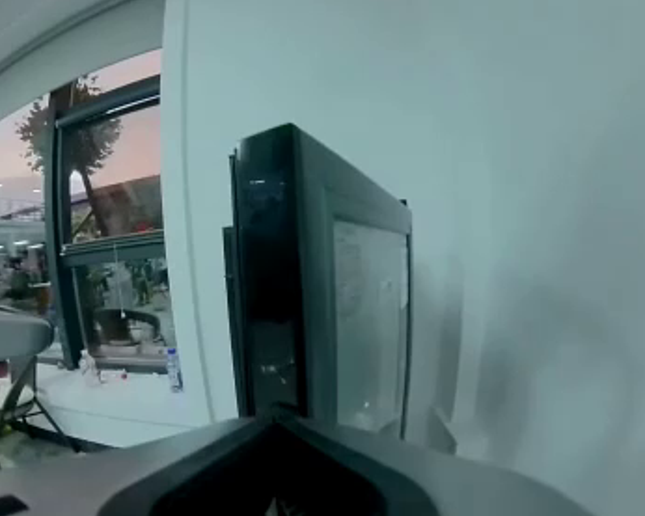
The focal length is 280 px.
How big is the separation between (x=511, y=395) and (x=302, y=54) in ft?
4.098

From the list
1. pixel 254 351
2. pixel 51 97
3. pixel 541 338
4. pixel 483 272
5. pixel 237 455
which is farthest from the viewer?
pixel 51 97

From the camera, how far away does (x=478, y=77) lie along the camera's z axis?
0.726m

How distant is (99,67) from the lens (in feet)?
3.545

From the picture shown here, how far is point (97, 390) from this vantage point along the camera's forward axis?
3.291ft

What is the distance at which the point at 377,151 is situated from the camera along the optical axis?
2.959ft

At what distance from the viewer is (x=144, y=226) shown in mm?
1237

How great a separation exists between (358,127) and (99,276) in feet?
4.906

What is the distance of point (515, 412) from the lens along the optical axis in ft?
2.041

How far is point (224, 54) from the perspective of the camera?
35.86 inches

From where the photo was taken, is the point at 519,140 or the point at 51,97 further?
the point at 51,97

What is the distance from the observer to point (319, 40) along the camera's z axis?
894mm

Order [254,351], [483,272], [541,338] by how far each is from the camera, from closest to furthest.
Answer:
[254,351]
[541,338]
[483,272]

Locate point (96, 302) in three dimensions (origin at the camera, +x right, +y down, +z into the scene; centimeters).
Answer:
(-128.8, 23.7, 128.5)

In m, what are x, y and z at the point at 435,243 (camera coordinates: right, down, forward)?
(0.365, -0.051, 0.899)

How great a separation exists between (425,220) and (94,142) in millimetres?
1696

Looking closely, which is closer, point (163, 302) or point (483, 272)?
point (483, 272)

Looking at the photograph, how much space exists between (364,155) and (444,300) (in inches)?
21.06

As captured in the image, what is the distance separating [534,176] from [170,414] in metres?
1.424

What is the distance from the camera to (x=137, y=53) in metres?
1.080

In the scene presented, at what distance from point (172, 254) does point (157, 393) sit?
664 mm

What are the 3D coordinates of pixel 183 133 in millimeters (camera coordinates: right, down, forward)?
(-496, -472, 922)

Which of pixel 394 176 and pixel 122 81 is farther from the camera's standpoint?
pixel 122 81
